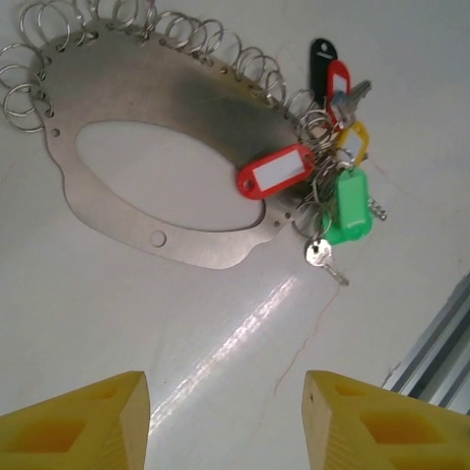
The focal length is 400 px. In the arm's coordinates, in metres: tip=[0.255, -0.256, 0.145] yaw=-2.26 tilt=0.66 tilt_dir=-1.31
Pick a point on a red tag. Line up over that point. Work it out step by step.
Red tag: pixel (285, 168)
Spot straight below the gripper: (125, 326)
Error right in the image: about 0.093 m
Error up in the image: about 0.091 m
Image right, in the arm's axes = (cos(yaw), sin(yaw)) = (cos(-2.26), sin(-2.26)) = (-0.636, -0.772)
Image up, in the arm's axes = (-sin(yaw), cos(yaw)) = (0.772, -0.636)
Move = error right * image right + error up * image up = 0.093 * (-0.636, -0.772) + 0.091 * (0.772, -0.636) = (0.011, -0.130) m
Goal = tip + move = (0.255, -0.256) + (0.011, -0.130) = (0.266, -0.386) m
Length of the move = sqrt(0.011^2 + (-0.130)^2) = 0.130 m
Lined up before moving (within 0.02 m)? 0.130 >= 0.02, so no
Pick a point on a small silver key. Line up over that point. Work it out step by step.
Small silver key: pixel (319, 249)
Spot straight below the gripper: (125, 326)
Error right in the image: about 0.125 m
Error up in the image: about 0.042 m
Image right, in the arm's axes = (cos(yaw), sin(yaw)) = (cos(-2.26), sin(-2.26)) = (-0.636, -0.772)
Image up, in the arm's axes = (-sin(yaw), cos(yaw)) = (0.772, -0.636)
Move = error right * image right + error up * image up = 0.125 * (-0.636, -0.772) + 0.042 * (0.772, -0.636) = (-0.047, -0.123) m
Goal = tip + move = (0.255, -0.256) + (-0.047, -0.123) = (0.208, -0.379) m
Length of the move = sqrt((-0.047)^2 + (-0.123)^2) = 0.132 m
Lined up before moving (within 0.02 m)? 0.132 >= 0.02, so no
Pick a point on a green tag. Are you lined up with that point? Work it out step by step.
Green tag: pixel (353, 223)
Spot straight below the gripper: (125, 326)
Error right in the image: about 0.141 m
Error up in the image: about 0.057 m
Image right, in the arm's axes = (cos(yaw), sin(yaw)) = (cos(-2.26), sin(-2.26)) = (-0.636, -0.772)
Image up, in the arm's axes = (-sin(yaw), cos(yaw)) = (0.772, -0.636)
Move = error right * image right + error up * image up = 0.141 * (-0.636, -0.772) + 0.057 * (0.772, -0.636) = (-0.046, -0.145) m
Goal = tip + move = (0.255, -0.256) + (-0.046, -0.145) = (0.209, -0.401) m
Length of the move = sqrt((-0.046)^2 + (-0.145)^2) = 0.152 m
Lined up (within 0.02 m)? 0.152 >= 0.02, so no
